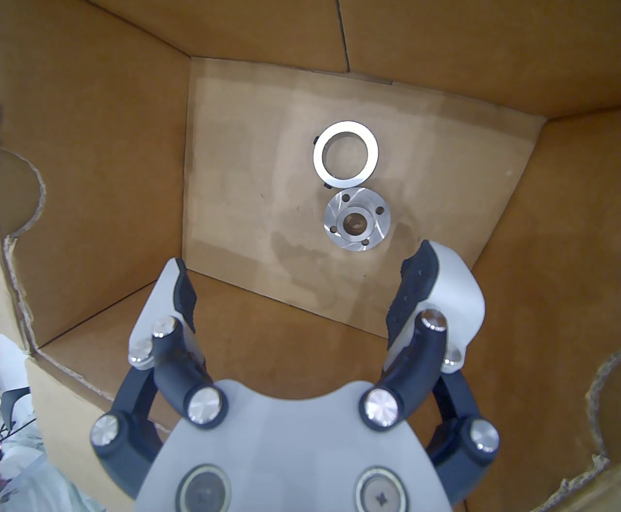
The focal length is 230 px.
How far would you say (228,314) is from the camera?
22.7cm

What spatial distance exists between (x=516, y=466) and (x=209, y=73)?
1.130 ft

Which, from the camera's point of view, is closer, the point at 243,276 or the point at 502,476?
the point at 502,476

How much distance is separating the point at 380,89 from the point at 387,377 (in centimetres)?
19.3

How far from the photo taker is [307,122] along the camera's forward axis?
190 millimetres

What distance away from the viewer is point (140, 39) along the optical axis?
0.16 metres

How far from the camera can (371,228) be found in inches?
7.73

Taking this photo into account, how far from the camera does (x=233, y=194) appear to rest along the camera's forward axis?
232 mm

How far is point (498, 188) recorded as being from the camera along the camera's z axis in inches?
6.60

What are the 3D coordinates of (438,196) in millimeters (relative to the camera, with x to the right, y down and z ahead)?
(112, -43, 182)

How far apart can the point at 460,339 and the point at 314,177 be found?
16.7 cm

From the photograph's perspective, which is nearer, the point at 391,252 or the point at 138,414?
the point at 138,414

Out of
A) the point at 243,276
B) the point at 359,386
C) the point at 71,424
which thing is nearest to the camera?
the point at 359,386

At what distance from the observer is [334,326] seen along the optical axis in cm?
24.0

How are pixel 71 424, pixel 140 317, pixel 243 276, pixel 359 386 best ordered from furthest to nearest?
pixel 243 276, pixel 71 424, pixel 140 317, pixel 359 386

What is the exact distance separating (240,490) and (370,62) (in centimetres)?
21.4

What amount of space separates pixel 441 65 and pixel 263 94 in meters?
0.14

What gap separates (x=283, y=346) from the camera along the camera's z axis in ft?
0.67

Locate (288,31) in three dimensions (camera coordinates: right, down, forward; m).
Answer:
(-0.007, -0.135, 0.134)

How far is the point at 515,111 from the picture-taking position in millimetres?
149

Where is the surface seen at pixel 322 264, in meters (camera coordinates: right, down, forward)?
(0.021, 0.016, 0.230)

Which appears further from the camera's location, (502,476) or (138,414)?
(502,476)

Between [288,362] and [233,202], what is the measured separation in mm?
160
